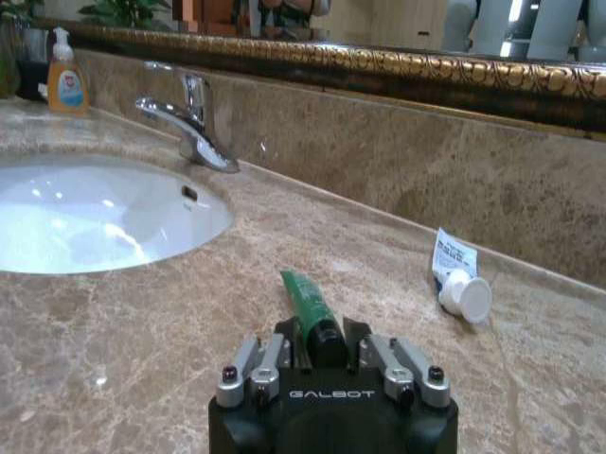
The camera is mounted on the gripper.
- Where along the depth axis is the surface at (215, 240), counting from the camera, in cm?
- 35.1 centimeters.
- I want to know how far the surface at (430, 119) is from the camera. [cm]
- 42.4 centimeters.
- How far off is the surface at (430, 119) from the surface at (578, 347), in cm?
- 25.8 centimeters.
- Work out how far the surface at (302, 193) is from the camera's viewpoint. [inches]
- 20.4 inches.
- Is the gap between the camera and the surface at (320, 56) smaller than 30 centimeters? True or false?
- False.
